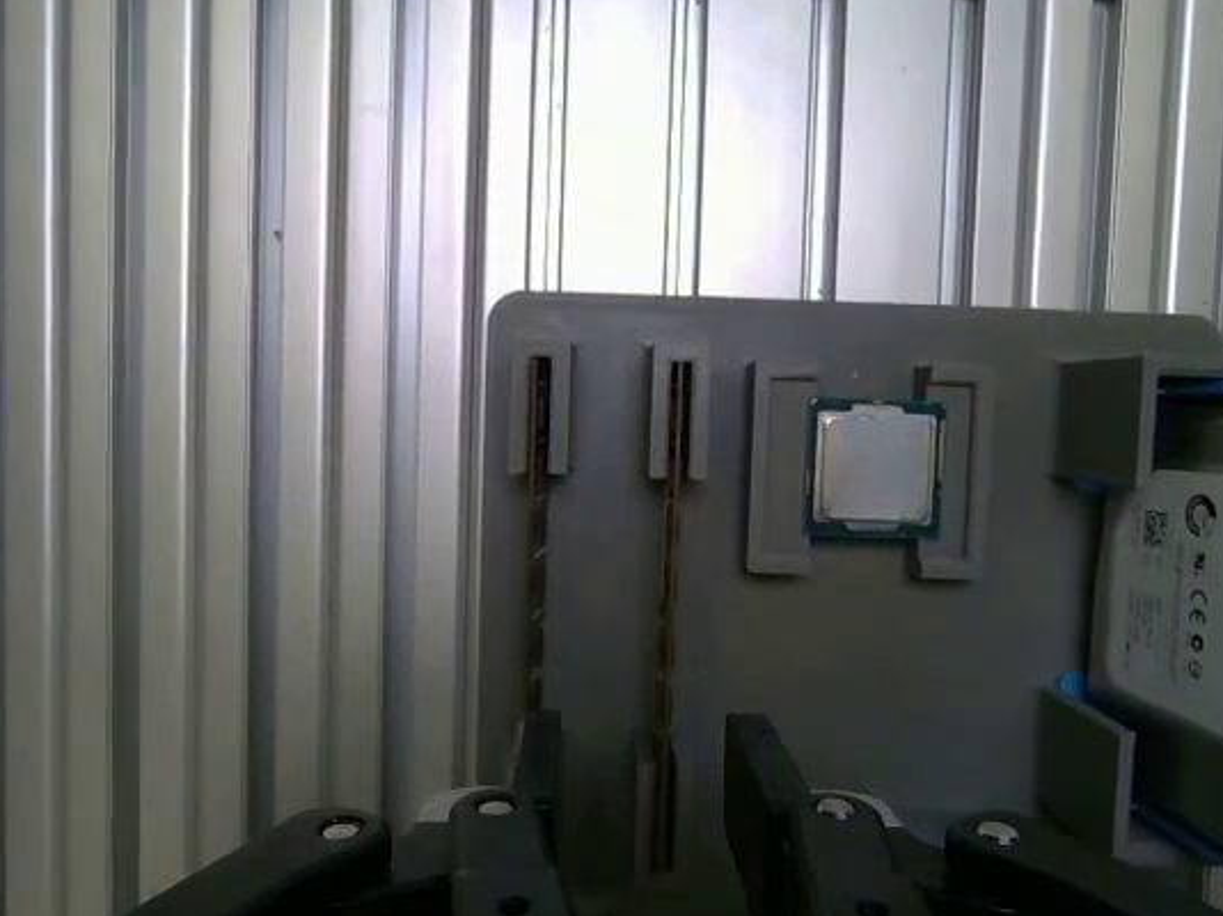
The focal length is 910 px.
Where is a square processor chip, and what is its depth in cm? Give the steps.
Location: (871, 449)
Edges: (873, 539), (877, 401)
Size in pixels = sqrt((877 - 873)^2 + (539 - 401)^2) = 138 px
Actual size ≈ 3.7 cm
Distance from the camera = focal length * actual size / size in pixels = 910 * 3.7 / 138 = 24.4 cm
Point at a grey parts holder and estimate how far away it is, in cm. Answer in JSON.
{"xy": [896, 662], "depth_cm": 25.5}
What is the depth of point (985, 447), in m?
0.241
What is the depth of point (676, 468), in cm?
23.0
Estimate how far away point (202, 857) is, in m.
0.265
